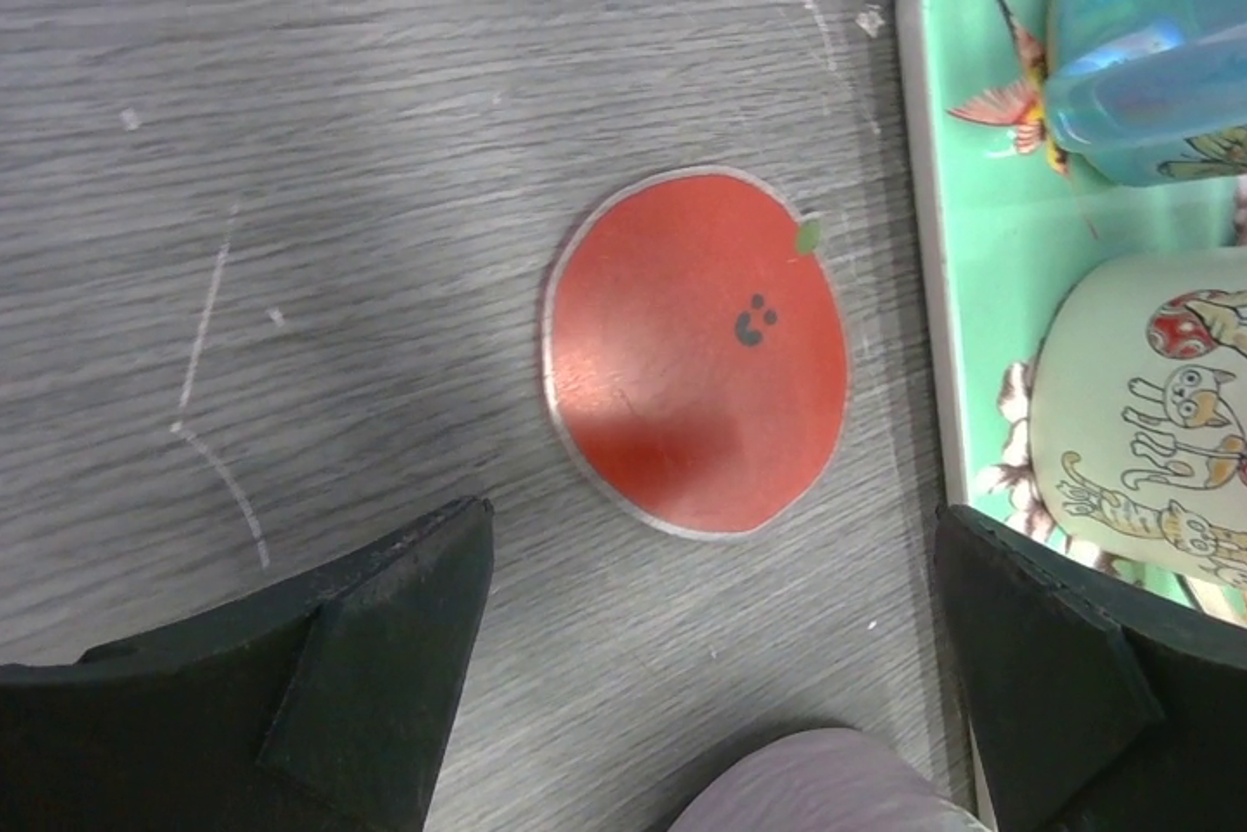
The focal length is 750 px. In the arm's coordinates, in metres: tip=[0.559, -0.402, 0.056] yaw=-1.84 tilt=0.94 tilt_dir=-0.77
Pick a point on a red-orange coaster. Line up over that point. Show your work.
Red-orange coaster: pixel (695, 342)
Spot straight below the gripper: (649, 490)
Gap right in the image ≈ 0.012 m
Gap up in the image ≈ 0.033 m
Image right, in the arm's axes = (cos(yaw), sin(yaw)) = (cos(-1.84), sin(-1.84)) = (-0.266, -0.964)
Image up, in the arm's axes = (-sin(yaw), cos(yaw)) = (0.964, -0.266)
Move = gap right * image right + gap up * image up = 0.012 * (-0.266, -0.964) + 0.033 * (0.964, -0.266) = (0.029, -0.020) m
New position = tip + move = (0.559, -0.402) + (0.029, -0.020) = (0.588, -0.422) m
Length of the move = sqrt(0.029^2 + (-0.020)^2) = 0.035 m
Lined up before moving (within 0.02 m)? 0.035 >= 0.02, so no
